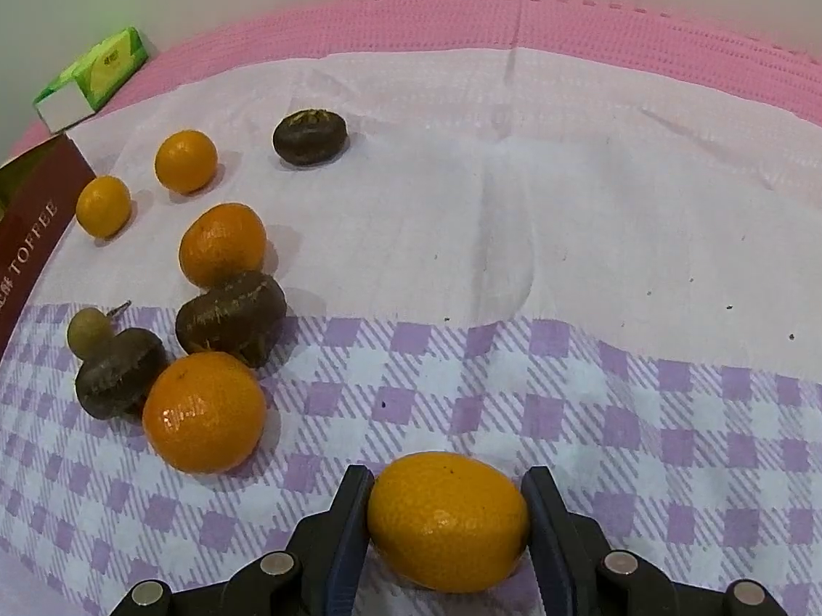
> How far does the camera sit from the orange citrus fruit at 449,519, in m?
Around 0.095 m.
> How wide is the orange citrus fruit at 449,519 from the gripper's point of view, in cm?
It's about 3.9 cm across.
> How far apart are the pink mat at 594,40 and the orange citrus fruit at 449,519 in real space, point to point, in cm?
They're about 35.3 cm apart.
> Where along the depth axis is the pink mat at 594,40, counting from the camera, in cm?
26.6 cm.
